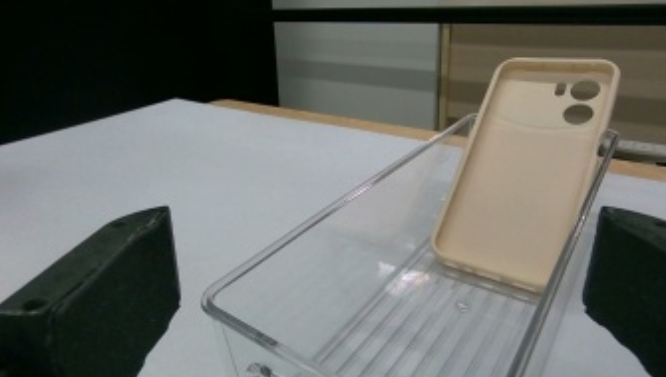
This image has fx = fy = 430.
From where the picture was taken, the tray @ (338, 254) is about 21 centimetres away.
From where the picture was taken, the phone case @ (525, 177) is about 27 centimetres away.
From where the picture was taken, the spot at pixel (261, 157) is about 47 centimetres away.
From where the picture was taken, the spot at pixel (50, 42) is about 127 centimetres away.
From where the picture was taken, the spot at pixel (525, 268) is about 25 centimetres away.
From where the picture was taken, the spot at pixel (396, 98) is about 165 centimetres away.
